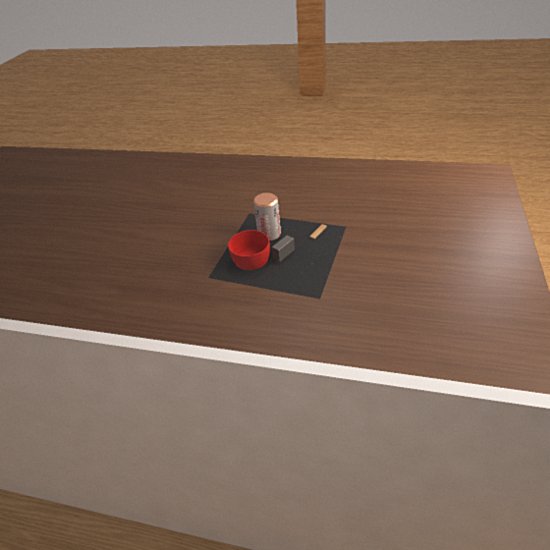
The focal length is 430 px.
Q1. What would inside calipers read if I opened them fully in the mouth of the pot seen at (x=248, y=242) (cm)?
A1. 10.4

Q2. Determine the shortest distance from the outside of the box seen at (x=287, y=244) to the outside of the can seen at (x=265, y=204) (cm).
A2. 4.6

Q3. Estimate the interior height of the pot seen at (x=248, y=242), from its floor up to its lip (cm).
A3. 5.2

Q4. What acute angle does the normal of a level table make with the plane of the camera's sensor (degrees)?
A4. 43

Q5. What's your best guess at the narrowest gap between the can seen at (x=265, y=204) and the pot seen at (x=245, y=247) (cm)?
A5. 2.3

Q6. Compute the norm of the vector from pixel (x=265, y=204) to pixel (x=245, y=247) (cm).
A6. 14.0

